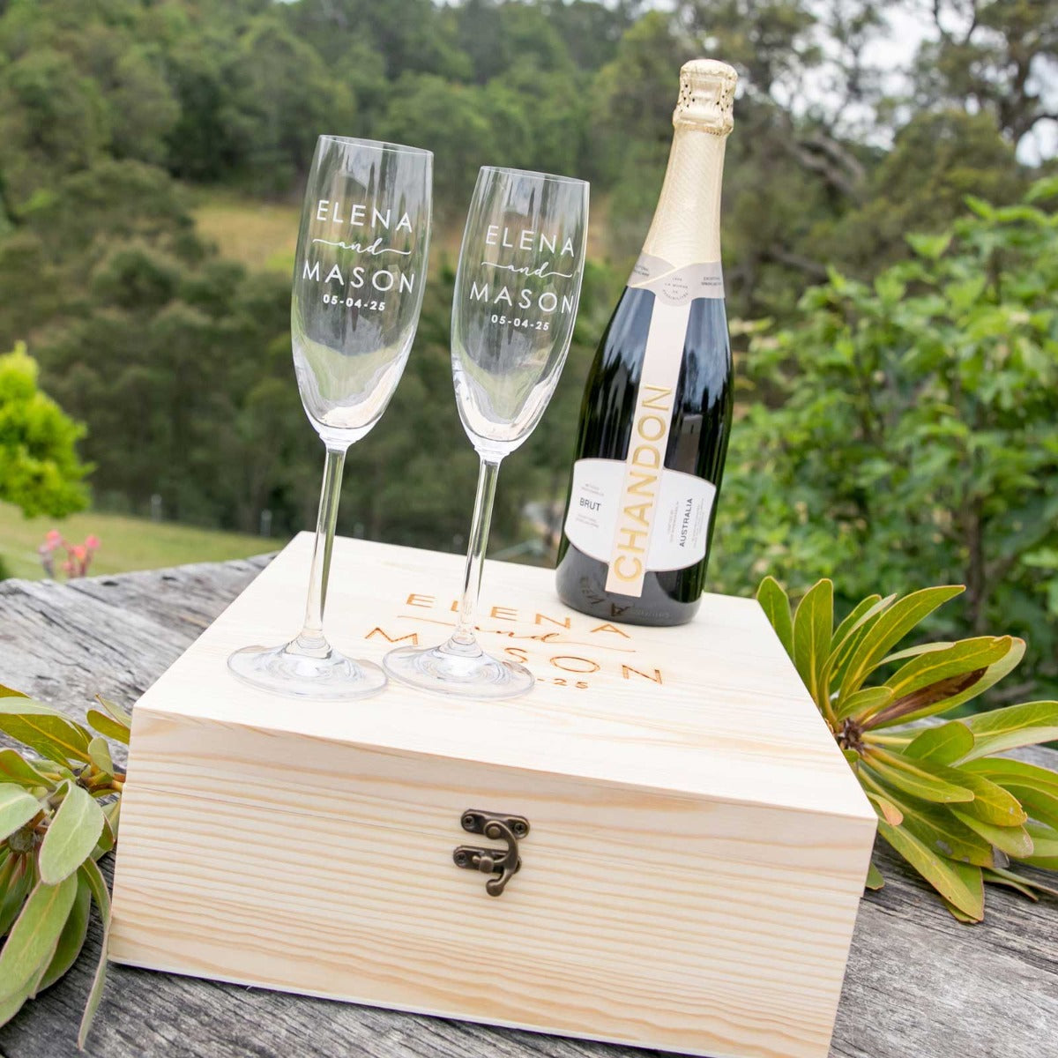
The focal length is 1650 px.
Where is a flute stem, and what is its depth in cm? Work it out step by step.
Position in the image: (322, 557)
Opposite edges: (309, 655), (337, 448)
Size in pixels = √((337 - 309)² + (655 - 448)²) = 209 px
Actual size ≈ 9.5 cm
Distance from the camera = focal length × actual size / size in pixels = 1650 × 9.5 / 209 = 75.0 cm
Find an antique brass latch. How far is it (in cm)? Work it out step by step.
Position in the image: (492, 856)
Opposite edges: (492, 813), (493, 895)
Size in pixels = √((493 - 492)² + (895 - 813)²) = 82 px
Actual size ≈ 3.6 cm
Distance from the camera = focal length × actual size / size in pixels = 1650 × 3.6 / 82 = 72.4 cm
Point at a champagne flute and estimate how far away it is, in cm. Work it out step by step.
Position in the image: (346, 360)
Opposite edges: (303, 694), (376, 144)
Size in pixels = √((376 - 303)² + (694 - 144)²) = 555 px
Actual size ≈ 23.9 cm
Distance from the camera = focal length × actual size / size in pixels = 1650 × 23.9 / 555 = 71.1 cm
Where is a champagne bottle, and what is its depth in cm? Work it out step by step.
Position in the image: (659, 393)
Opposite edges: (621, 618), (710, 63)
Size in pixels = √((710 - 621)² + (618 - 63)²) = 562 px
Actual size ≈ 31.8 cm
Distance from the camera = focal length × actual size / size in pixels = 1650 × 31.8 / 562 = 93.4 cm
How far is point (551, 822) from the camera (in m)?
0.715
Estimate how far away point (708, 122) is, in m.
0.888
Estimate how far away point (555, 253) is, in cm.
74.3
